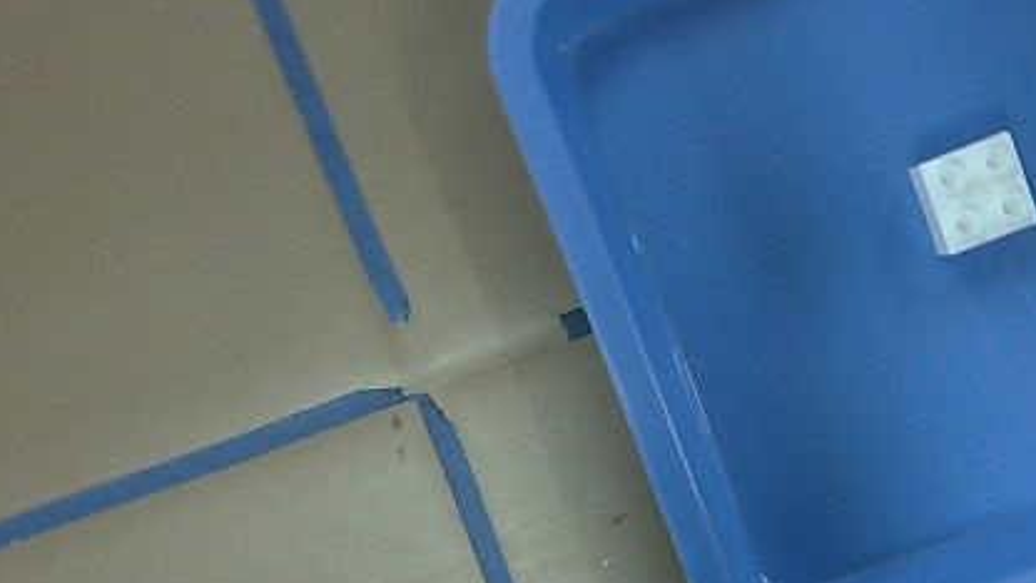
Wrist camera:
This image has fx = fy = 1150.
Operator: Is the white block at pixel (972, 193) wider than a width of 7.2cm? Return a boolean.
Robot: false
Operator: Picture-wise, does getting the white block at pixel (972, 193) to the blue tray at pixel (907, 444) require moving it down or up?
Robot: down
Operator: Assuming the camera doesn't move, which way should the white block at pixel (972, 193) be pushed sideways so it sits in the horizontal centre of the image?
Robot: left
